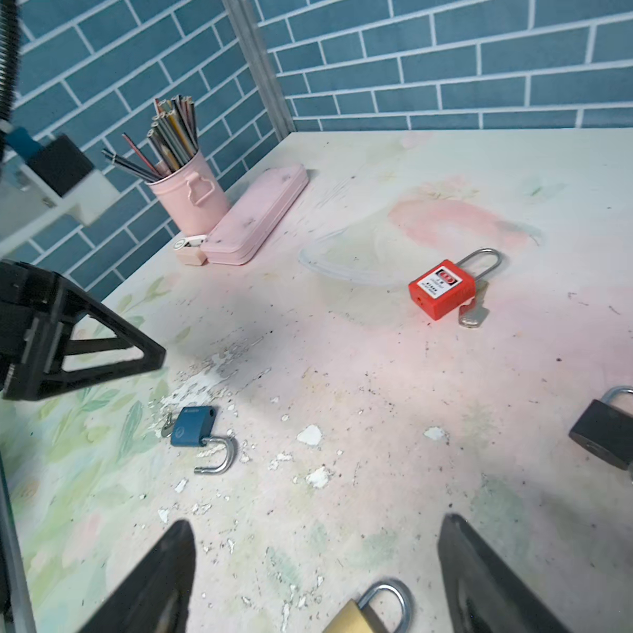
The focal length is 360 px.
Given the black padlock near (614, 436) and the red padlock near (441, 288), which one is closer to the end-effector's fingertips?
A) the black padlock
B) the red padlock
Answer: A
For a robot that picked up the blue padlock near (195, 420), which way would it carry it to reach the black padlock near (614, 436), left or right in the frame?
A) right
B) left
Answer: A
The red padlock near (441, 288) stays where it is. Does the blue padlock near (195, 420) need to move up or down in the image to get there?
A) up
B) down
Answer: A
